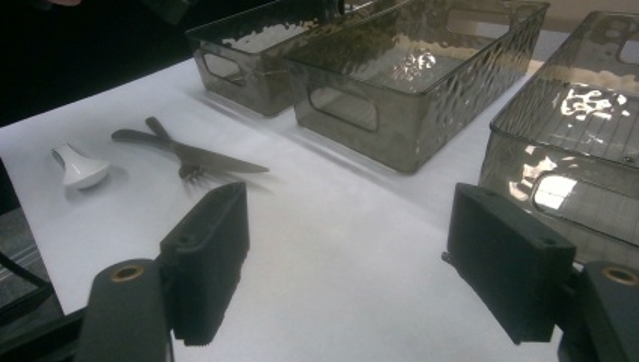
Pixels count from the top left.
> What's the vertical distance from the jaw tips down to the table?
The fingertips are 11.2 centimetres off the table.
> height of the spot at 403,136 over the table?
Measured up from the table, the spot at 403,136 is at 4.0 centimetres.
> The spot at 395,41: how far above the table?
Measured up from the table, the spot at 395,41 is at 3.1 centimetres.
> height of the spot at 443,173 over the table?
The spot at 443,173 is 0.0 centimetres above the table.
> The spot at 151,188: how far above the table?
Relative to the table, the height of the spot at 151,188 is 0.0 centimetres.
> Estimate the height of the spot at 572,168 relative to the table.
The spot at 572,168 is 7.0 centimetres above the table.
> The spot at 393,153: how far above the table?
Measured up from the table, the spot at 393,153 is at 1.8 centimetres.
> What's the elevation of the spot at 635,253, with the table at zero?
Measured up from the table, the spot at 635,253 is at 3.0 centimetres.
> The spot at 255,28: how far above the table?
Measured up from the table, the spot at 255,28 is at 5.0 centimetres.
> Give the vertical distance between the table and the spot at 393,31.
Measured up from the table, the spot at 393,31 is at 4.6 centimetres.
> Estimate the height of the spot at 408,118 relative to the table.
Measured up from the table, the spot at 408,118 is at 5.6 centimetres.
